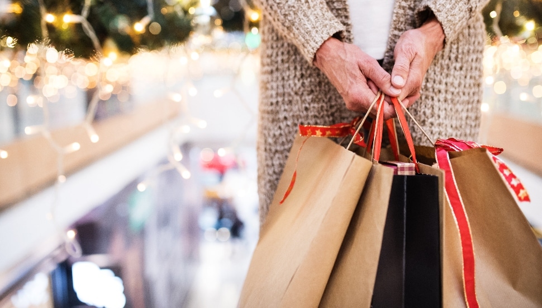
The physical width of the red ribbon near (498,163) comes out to 2.3 centimeters.
